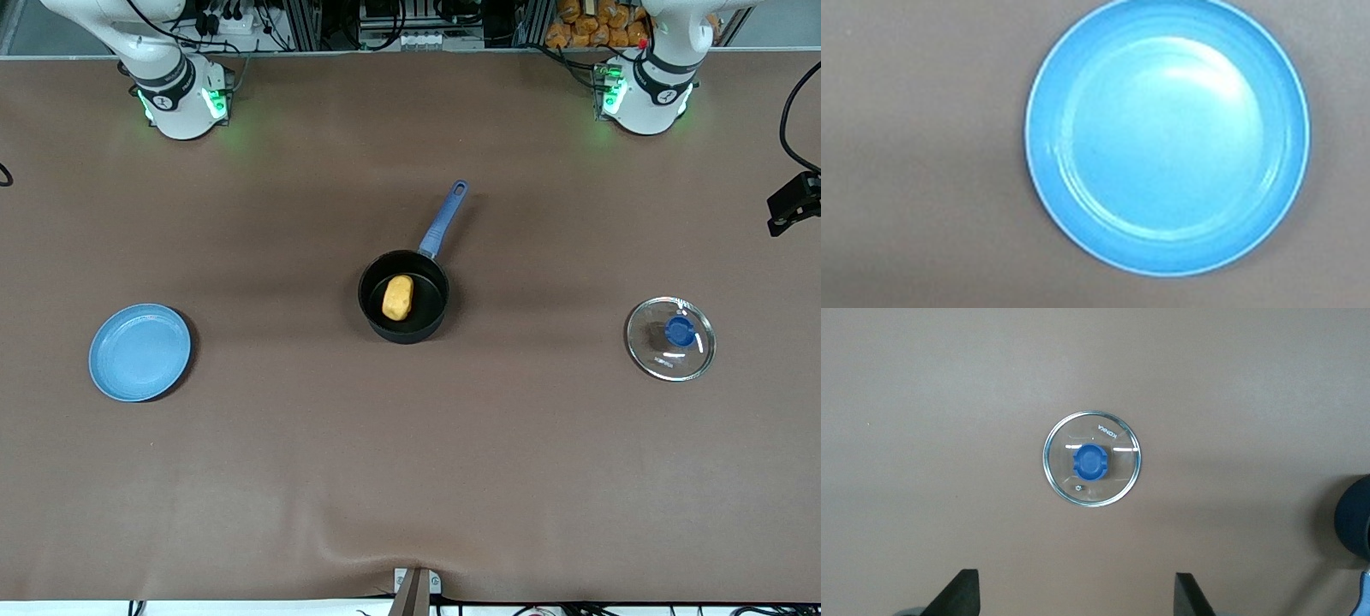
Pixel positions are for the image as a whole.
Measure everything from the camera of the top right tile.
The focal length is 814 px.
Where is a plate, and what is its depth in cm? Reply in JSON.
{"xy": [1168, 135], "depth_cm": 57.8}
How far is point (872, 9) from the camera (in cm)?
56.7
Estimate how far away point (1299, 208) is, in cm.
59.6
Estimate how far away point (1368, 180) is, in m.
0.59
